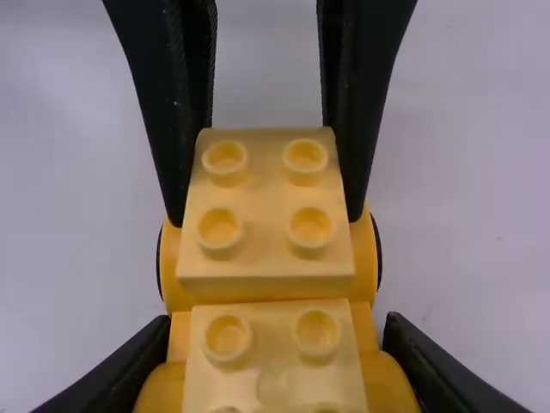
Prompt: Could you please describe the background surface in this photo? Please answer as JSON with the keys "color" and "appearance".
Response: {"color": "pale greyish lavender", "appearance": "plain and mostly smooth"}

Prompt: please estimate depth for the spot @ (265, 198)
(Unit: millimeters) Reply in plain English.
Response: 71 millimeters from the camera.

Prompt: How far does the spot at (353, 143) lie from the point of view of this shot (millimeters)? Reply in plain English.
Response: That's 70 millimeters.

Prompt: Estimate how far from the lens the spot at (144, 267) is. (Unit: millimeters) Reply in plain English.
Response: Its depth is about 119 millimeters.

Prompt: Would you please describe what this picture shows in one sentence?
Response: A close-up view shows yellow studded toy bricks, one of them between two black gripper tips, with rounded yellow parts around them and a plain pale background.

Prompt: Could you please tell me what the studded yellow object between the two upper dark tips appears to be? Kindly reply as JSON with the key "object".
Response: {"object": "toy building brick"}

